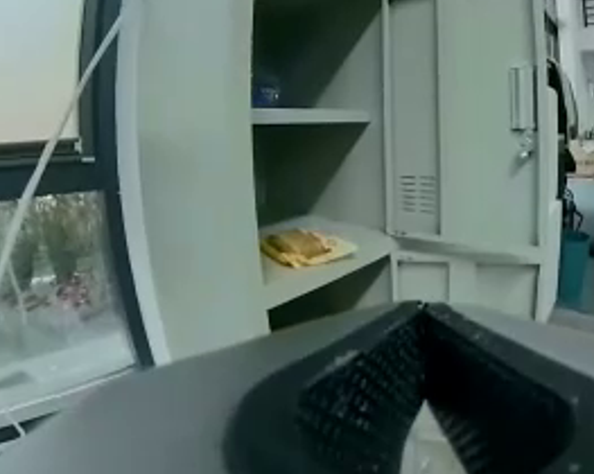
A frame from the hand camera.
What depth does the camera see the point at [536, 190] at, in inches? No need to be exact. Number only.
15

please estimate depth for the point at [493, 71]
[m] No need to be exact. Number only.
0.37

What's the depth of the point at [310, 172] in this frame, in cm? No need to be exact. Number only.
72

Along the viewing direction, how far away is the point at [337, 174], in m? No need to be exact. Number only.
0.65

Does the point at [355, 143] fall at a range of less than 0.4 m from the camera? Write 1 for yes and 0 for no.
0

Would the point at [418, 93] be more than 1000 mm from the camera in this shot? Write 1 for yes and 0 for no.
0

